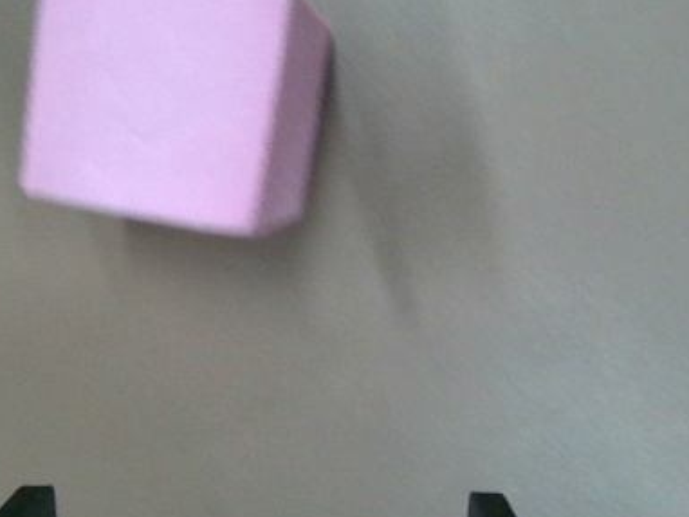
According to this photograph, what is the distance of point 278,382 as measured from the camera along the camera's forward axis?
0.240 m

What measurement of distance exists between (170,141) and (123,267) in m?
0.083

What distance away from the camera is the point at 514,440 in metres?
0.233

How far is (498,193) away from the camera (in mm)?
222

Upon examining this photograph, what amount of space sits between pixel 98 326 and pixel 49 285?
0.023 metres

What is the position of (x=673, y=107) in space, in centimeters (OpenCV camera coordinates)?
(9.7, -4.5, 21.2)

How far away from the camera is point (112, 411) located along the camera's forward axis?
24.9cm

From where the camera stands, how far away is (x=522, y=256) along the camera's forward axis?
0.735 ft

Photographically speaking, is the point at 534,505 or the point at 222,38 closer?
the point at 222,38

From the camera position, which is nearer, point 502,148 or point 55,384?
point 502,148

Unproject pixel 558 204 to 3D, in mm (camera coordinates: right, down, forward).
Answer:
(66, -17, 220)

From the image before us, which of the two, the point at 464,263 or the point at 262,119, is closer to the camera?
the point at 262,119

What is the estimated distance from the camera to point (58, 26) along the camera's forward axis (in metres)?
0.171

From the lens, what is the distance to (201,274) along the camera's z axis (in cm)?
23.8

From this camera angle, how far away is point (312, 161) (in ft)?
0.744

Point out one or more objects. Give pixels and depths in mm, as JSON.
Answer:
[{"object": "pink block", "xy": [166, 94], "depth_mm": 170}]

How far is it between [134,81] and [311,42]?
50 mm

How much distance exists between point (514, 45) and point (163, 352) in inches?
6.05
